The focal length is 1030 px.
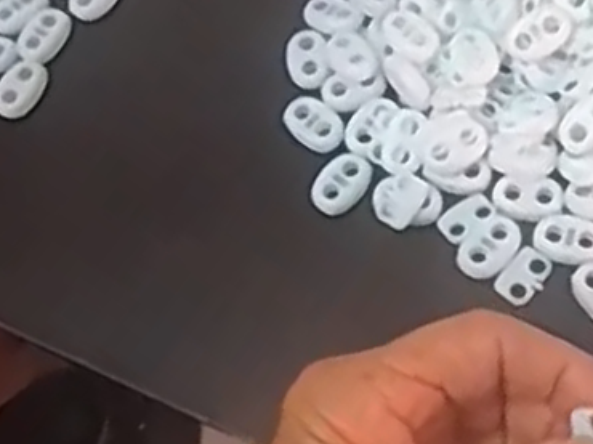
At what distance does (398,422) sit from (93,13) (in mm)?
217

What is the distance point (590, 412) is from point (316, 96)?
0.153 meters

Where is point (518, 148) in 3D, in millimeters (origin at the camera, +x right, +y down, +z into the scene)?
(71, -24, 325)

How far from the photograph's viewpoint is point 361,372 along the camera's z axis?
24.8 cm

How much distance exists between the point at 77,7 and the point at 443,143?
0.493 feet

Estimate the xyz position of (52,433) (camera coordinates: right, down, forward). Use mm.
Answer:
(-259, 225, 1145)

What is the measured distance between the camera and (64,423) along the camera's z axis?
45.25 inches

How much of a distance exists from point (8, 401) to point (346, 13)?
0.864m

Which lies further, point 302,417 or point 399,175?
point 399,175

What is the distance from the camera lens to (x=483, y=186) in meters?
0.331

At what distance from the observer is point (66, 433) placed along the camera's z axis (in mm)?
1153

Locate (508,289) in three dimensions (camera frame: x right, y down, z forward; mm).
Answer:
(66, 21, 318)

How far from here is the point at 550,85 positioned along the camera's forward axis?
33.3 centimetres

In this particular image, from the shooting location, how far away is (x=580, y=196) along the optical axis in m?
0.321

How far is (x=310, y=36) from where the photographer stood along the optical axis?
361 mm

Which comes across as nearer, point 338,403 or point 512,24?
point 338,403

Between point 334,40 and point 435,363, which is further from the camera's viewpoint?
point 334,40

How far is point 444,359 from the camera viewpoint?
0.816 ft

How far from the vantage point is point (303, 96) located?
1.157 ft

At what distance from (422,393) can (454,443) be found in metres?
0.030

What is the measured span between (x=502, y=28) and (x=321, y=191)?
81 mm
